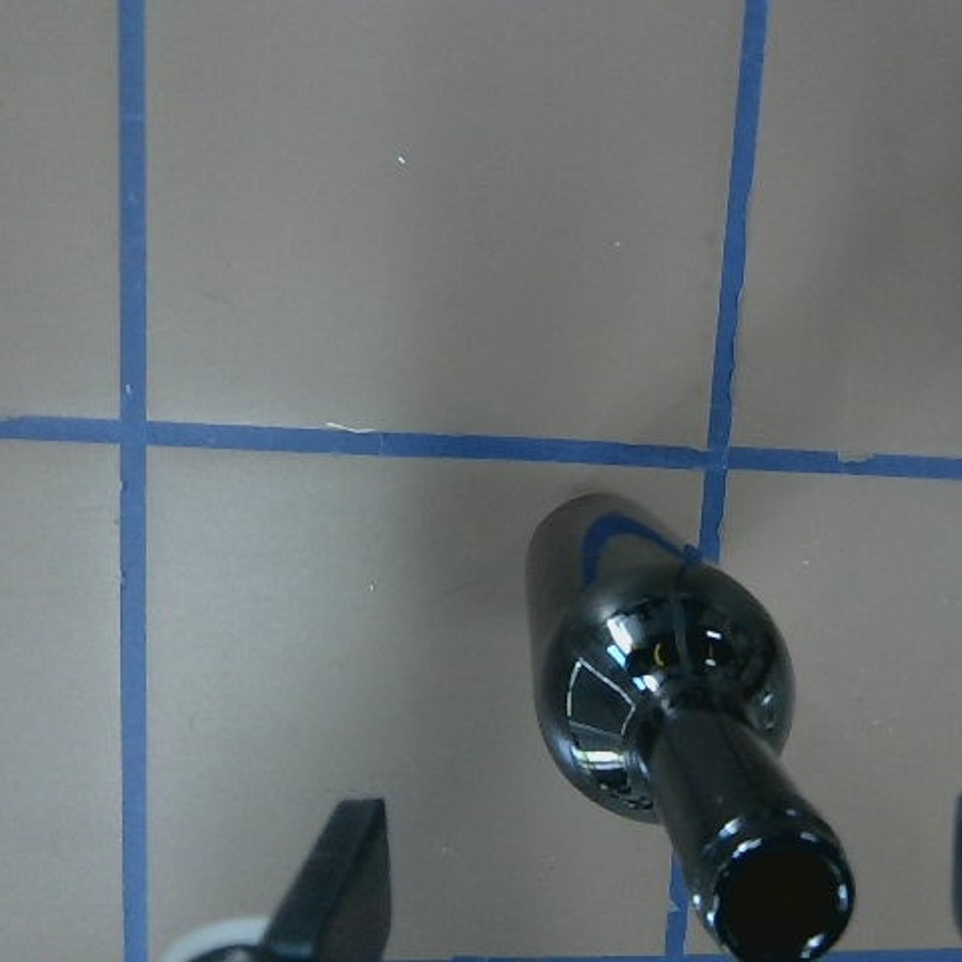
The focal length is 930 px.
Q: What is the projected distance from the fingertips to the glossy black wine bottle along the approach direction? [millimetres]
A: About 76 mm.
